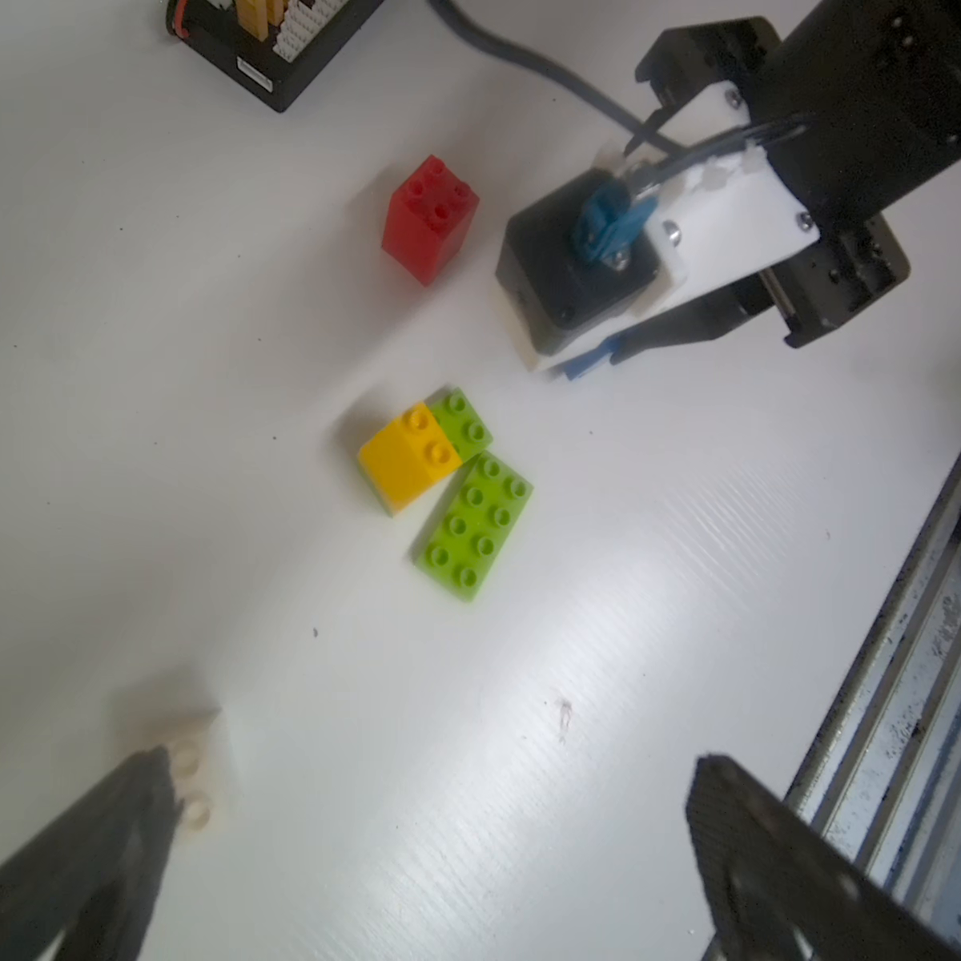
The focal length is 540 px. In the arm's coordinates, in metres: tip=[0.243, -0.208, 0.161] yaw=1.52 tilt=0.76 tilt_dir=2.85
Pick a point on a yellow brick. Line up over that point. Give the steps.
Yellow brick: at (410, 458)
Going straight down, the gripper lands at: (357, 691)
Offset right in the picture ≈ 0.016 m
Offset up in the picture ≈ 0.091 m
Picture right, in the arm's axes = (cos(yaw), sin(yaw)) = (cos(1.52), sin(1.52)) = (0.051, 0.999)
Picture up, in the arm's axes = (-sin(yaw), cos(yaw)) = (-0.999, 0.051)
Move = offset right × picture right + offset up × picture up = 0.016 × (0.051, 0.999) + 0.091 × (-0.999, 0.051) = (-0.090, 0.021) m
Target = tip + move = (0.243, -0.208) + (-0.090, 0.021) = (0.153, -0.187) m
Length of the move = √((-0.090)² + 0.021²) = 0.092 m
Lined up already (within 0.02 m)? 0.092 ≥ 0.02, so no
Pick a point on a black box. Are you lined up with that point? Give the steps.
Black box: at (276, 78)
Going straight down, the gripper lands at: (357, 691)
Offset right in the picture ≈ -0.052 m
Offset up in the picture ≈ 0.276 m
Picture right, in the arm's axes = (cos(yaw), sin(yaw)) = (cos(1.52), sin(1.52)) = (0.051, 0.999)
Picture up, in the arm's axes = (-sin(yaw), cos(yaw)) = (-0.999, 0.051)
Move = offset right × picture right + offset up × picture up = -0.052 × (0.051, 0.999) + 0.276 × (-0.999, 0.051) = (-0.278, -0.038) m
Target = tip + move = (0.243, -0.208) + (-0.278, -0.038) = (-0.035, -0.246) m
Length of the move = √((-0.278)² + (-0.038)²) = 0.281 m
Lined up (within 0.02 m)? 0.281 ≥ 0.02, so no
